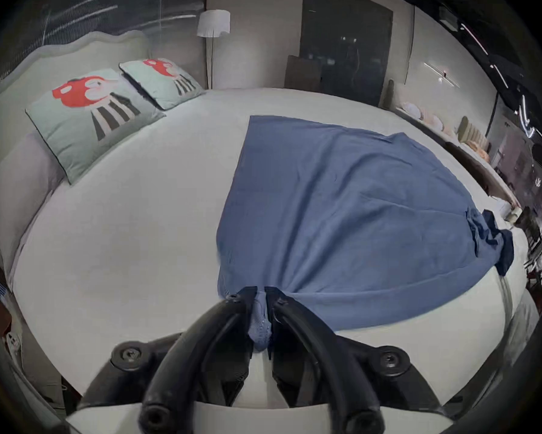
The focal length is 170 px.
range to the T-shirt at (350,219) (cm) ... 19.5
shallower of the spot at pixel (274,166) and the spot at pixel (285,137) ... spot at pixel (274,166)
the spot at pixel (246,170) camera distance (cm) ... 24.3
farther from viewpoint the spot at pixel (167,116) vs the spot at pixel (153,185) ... spot at pixel (167,116)
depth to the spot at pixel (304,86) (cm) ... 144.8
